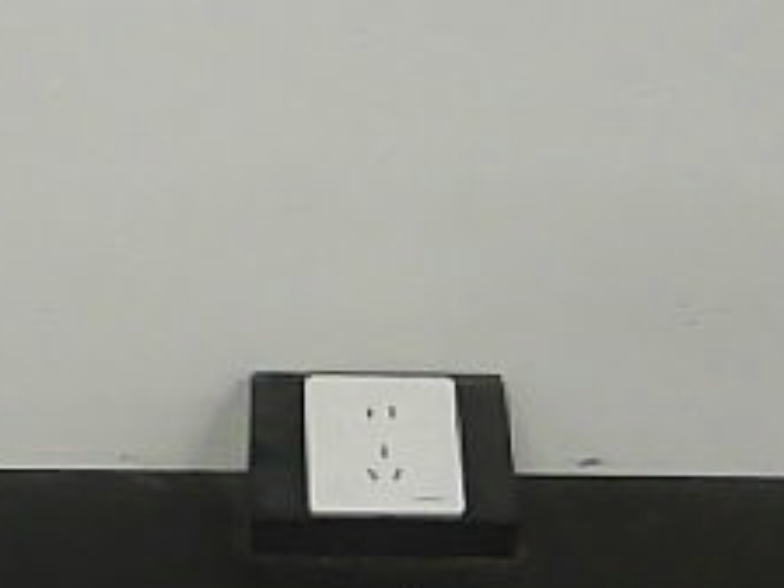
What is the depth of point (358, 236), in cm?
96.6
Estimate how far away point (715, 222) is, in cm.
96.1
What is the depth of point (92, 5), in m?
0.91
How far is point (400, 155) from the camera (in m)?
0.94
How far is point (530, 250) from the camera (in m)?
0.96
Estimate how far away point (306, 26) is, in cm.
91.5
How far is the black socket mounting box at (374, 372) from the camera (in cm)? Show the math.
Physical span ≈ 14.3 cm
Opposite edges: (250, 376), (498, 369)
Span in pixels = sqrt((498 - 250)^2 + (376 - 369)^2) = 248 px
Focal length ≈ 1720 px
Depth = focal length * physical span / span in pixels = 1720 * 14.3 / 248 = 99.2 cm
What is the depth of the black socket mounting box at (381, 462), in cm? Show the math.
Physical span ≈ 14.7 cm
Opposite edges: (250, 462), (512, 462)
Span in pixels = 512 - 250 = 262 px
Depth = focal length * physical span / span in pixels = 1720 * 14.7 / 262 = 96.5 cm
